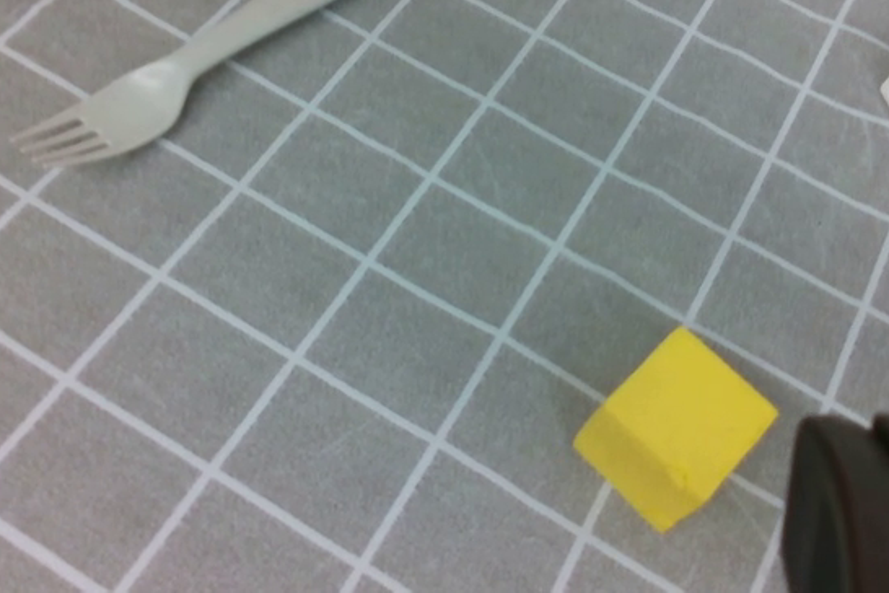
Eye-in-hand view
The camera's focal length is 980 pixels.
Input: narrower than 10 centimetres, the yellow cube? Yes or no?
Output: yes
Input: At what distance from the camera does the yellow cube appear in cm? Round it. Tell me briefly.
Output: 25 centimetres.
